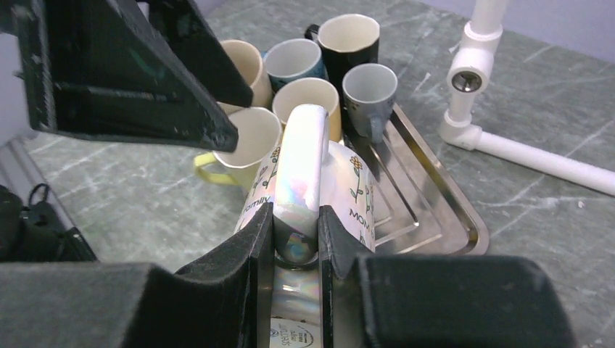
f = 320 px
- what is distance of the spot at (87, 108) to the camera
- 14.2 cm
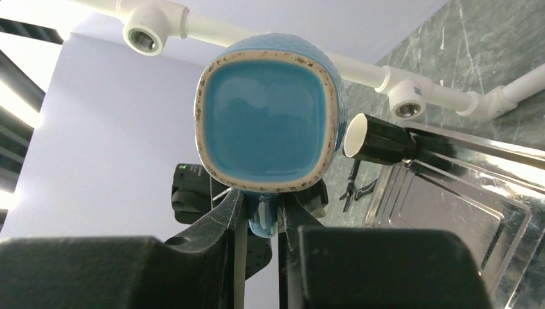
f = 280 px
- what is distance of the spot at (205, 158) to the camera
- 10.1 cm
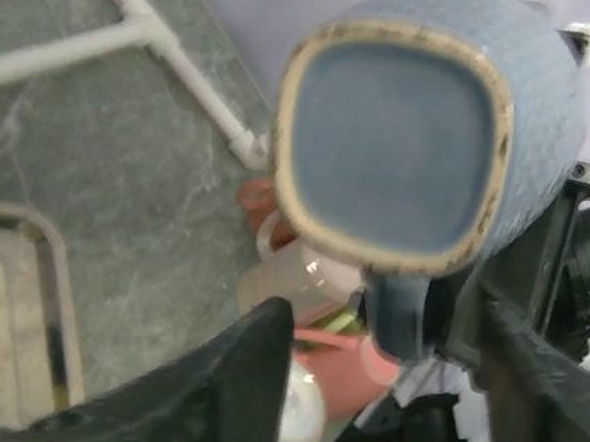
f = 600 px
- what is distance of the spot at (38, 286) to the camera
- 53.3 cm
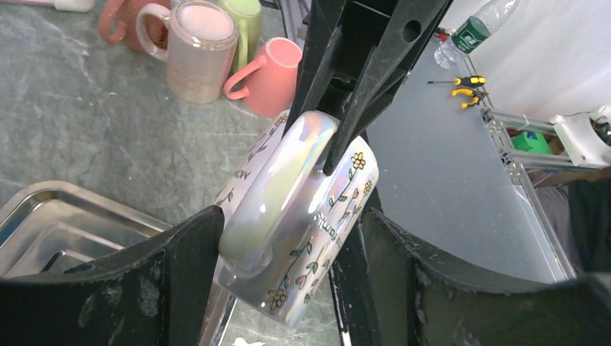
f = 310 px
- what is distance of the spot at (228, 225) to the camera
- 12.8 cm
